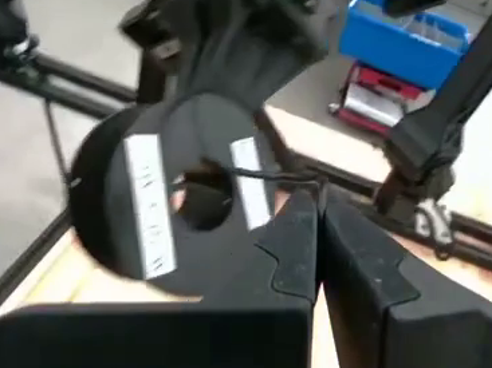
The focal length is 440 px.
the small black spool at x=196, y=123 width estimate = 7.0 centimetres
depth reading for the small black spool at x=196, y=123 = 14.4 centimetres
